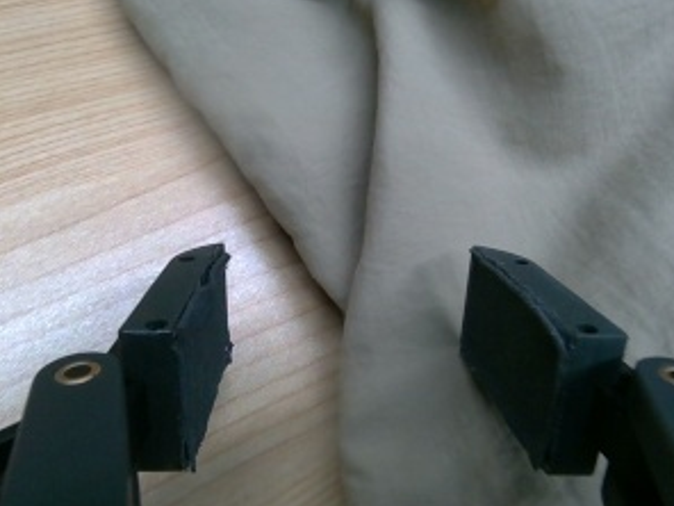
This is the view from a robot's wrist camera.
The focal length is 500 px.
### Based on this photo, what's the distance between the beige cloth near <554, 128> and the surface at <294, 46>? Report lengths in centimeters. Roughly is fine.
7 centimetres

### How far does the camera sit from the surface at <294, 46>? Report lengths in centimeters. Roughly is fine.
14 centimetres

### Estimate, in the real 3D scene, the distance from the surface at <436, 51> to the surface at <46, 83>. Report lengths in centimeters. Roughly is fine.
11 centimetres

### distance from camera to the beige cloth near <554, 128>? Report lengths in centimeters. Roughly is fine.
13 centimetres

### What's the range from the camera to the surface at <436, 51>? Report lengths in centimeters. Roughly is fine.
13 centimetres

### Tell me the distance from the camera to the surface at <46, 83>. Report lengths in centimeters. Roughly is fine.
13 centimetres

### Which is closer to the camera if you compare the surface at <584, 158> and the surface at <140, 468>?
the surface at <140, 468>

